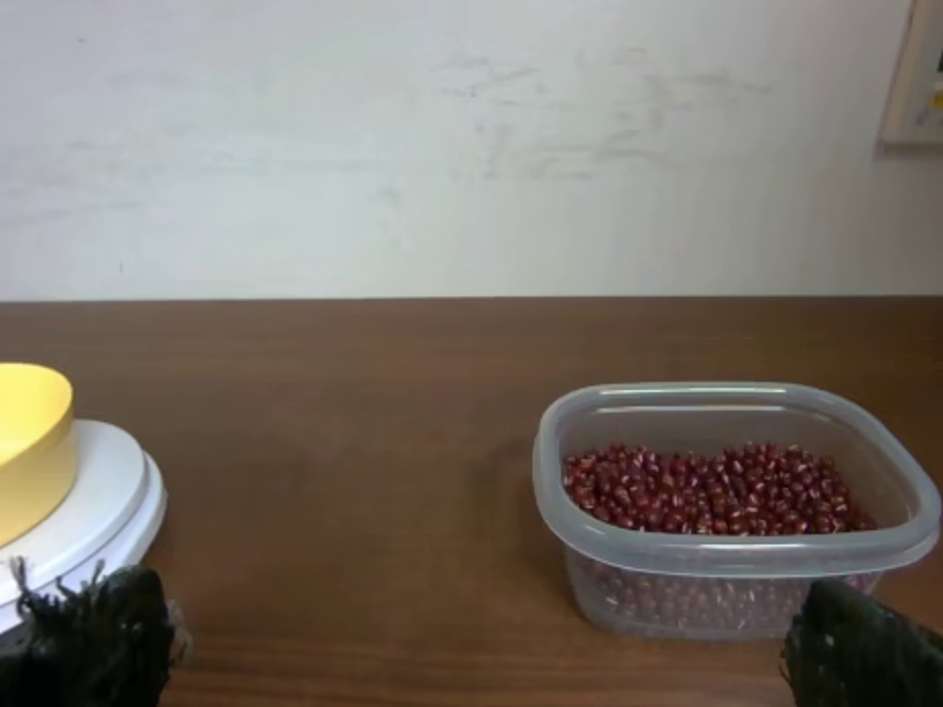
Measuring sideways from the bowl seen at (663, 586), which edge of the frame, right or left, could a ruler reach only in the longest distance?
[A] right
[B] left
B

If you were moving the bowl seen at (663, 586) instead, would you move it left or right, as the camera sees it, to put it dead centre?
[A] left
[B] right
A

